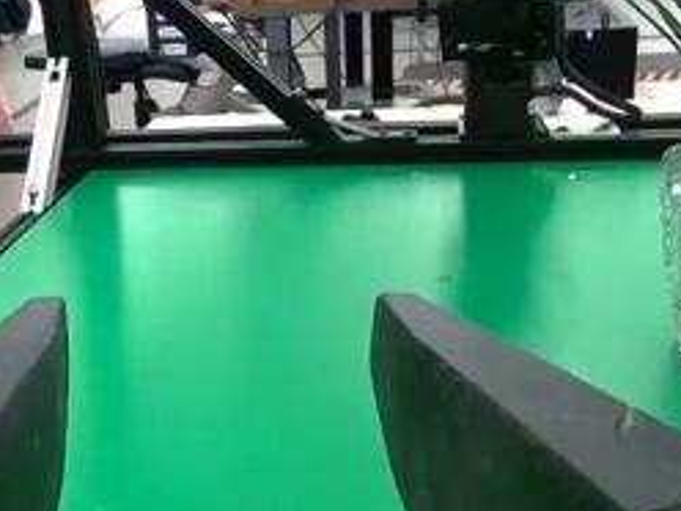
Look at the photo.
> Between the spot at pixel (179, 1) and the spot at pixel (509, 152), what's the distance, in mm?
Approximately 301 millimetres.
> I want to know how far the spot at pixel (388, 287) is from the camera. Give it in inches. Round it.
Approximately 22 inches.
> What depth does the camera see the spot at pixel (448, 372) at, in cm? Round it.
Approximately 9 centimetres.
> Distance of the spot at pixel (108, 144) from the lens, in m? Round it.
Approximately 0.83 metres.
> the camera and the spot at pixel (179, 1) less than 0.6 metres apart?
No.
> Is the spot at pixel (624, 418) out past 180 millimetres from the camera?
No.
